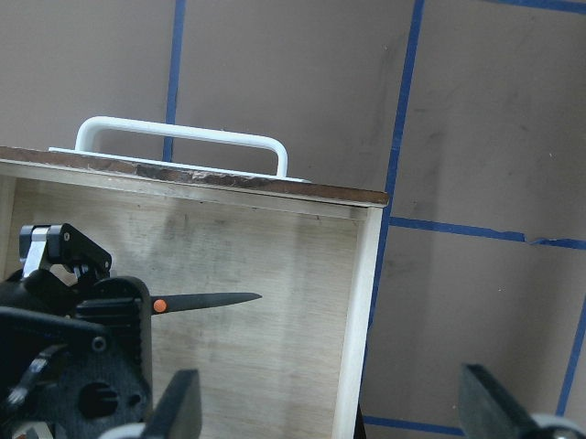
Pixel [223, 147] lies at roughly 0.456 meters from the camera.
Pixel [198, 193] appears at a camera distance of 0.328 meters.
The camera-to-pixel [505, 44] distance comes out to 0.430 meters.
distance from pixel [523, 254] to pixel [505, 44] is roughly 0.222 meters
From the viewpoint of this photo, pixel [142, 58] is 0.444 meters away.
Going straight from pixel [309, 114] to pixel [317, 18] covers 0.096 meters.
